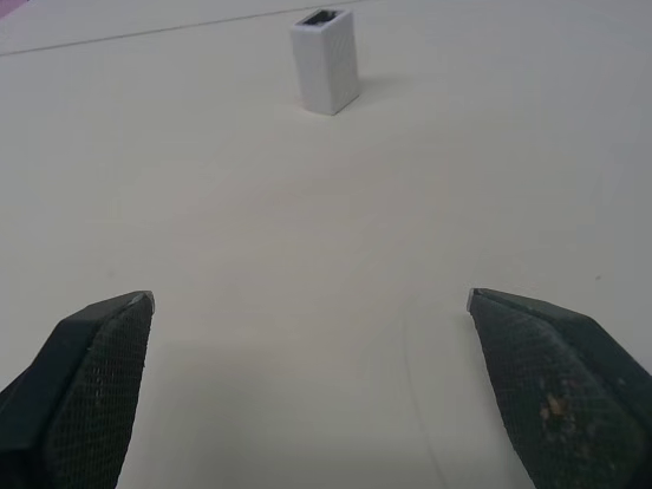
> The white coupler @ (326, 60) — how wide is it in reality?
around 2.6 centimeters
